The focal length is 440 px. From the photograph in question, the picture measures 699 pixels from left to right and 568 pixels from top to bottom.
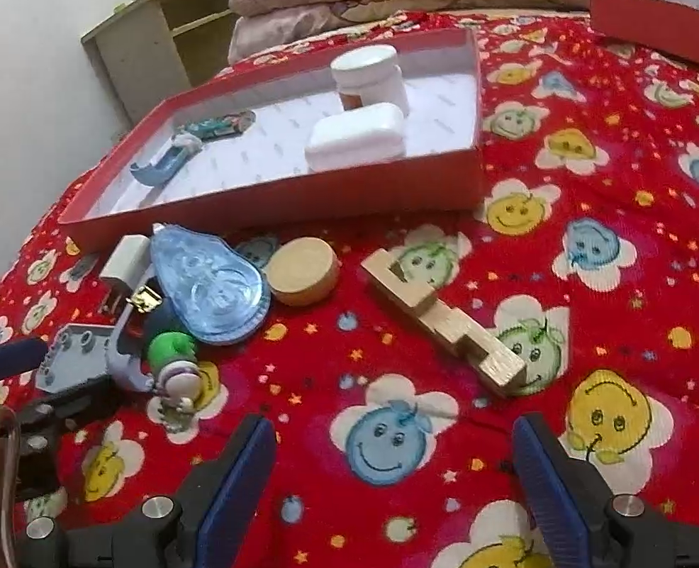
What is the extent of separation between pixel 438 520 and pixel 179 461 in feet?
0.33

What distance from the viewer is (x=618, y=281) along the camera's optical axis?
137 millimetres

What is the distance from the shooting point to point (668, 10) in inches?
9.55

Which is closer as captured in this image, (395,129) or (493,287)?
(493,287)

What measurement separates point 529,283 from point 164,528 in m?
0.14

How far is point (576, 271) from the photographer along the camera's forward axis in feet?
0.48

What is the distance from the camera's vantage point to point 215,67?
1512mm

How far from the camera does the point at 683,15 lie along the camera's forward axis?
0.23 meters

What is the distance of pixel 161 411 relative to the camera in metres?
0.17

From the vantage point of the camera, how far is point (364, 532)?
4.53 inches

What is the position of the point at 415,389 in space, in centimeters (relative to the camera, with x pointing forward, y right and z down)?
(14.2, 2.2, 3.5)

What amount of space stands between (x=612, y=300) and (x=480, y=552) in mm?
95

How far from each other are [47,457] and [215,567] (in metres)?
0.09

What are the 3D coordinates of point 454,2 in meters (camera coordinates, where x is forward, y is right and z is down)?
(0.639, 0.169, -0.500)

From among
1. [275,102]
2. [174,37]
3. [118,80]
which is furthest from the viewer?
[118,80]

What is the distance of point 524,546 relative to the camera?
0.315ft

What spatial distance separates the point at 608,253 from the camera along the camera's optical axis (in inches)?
5.77

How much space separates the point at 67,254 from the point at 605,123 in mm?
388

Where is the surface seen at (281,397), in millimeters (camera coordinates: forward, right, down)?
(156, -26, 41)

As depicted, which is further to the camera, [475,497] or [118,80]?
[118,80]

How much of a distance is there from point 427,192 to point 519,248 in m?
0.05

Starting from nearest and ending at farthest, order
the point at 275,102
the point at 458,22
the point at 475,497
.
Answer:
the point at 475,497 → the point at 275,102 → the point at 458,22

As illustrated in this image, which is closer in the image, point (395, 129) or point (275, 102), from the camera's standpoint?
point (395, 129)
